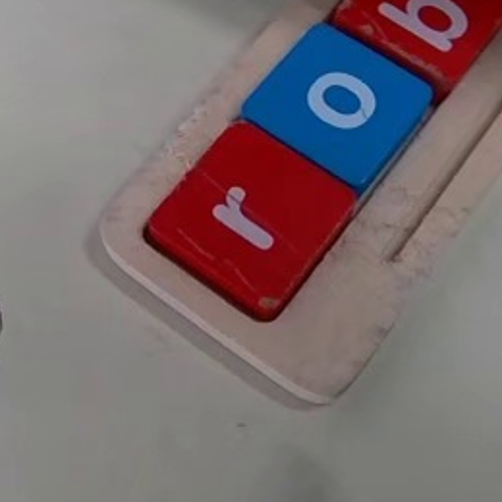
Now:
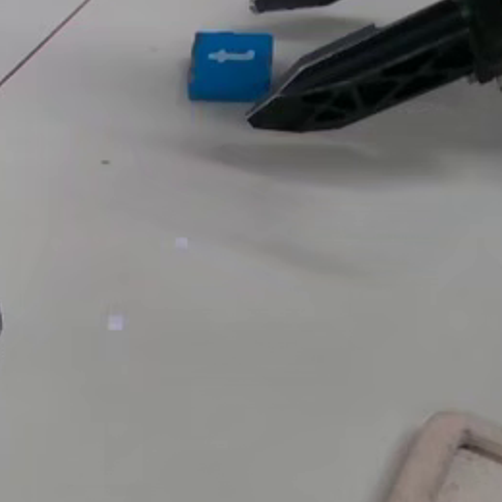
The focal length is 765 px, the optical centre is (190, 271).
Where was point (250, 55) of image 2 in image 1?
out of view
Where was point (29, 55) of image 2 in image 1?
out of view
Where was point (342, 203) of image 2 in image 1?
out of view
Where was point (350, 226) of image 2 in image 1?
out of view
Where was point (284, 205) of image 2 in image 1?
out of view
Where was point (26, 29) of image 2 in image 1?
out of view
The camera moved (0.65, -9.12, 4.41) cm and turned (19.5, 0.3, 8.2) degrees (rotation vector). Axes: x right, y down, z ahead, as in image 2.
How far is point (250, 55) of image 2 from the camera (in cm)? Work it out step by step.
In image 1: out of view, so can't triangulate
Estimated depth ≈ 25.7 cm
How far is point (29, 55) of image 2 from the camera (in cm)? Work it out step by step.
In image 1: out of view, so can't triangulate
Estimated depth ≈ 28.7 cm
